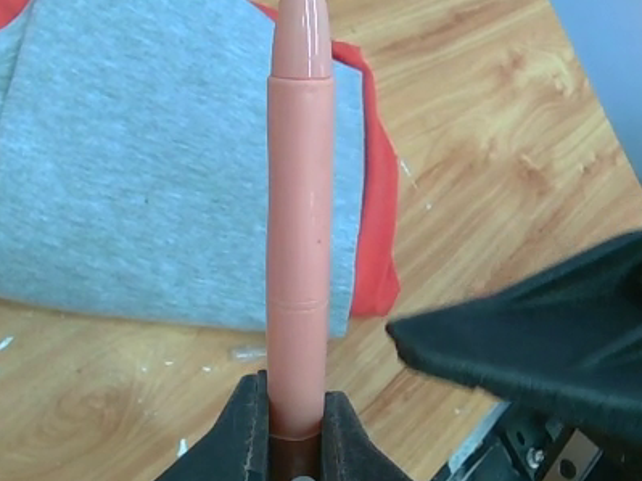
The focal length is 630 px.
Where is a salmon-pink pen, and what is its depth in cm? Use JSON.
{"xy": [300, 87], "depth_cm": 9.3}
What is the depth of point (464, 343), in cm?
11.7
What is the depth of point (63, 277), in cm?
27.8
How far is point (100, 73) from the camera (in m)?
0.291
